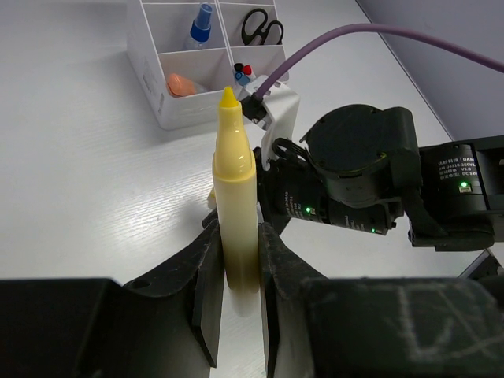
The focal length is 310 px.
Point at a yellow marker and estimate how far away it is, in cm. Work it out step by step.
Pixel: (234, 197)
Opposite edges: (216, 201), (256, 200)
Apparent size = √((256 - 216)² + (201 - 200)²) = 40 px
True size ≈ 1.3 cm
Distance from the camera = focal length · true size / apparent size = 310 · 1.3 / 40 = 10.1 cm
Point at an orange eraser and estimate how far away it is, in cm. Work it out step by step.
Pixel: (181, 84)
Opposite edges: (181, 75), (181, 96)
Apparent size = 96 - 75 = 21 px
True size ≈ 2.2 cm
Distance from the camera = focal length · true size / apparent size = 310 · 2.2 / 21 = 32.5 cm
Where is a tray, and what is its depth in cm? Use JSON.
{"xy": [146, 71], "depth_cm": 38.3}
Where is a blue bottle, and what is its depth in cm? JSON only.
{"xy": [201, 24], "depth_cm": 35.5}
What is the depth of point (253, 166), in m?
0.10
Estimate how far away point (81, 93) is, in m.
0.39
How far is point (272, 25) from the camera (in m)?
0.43
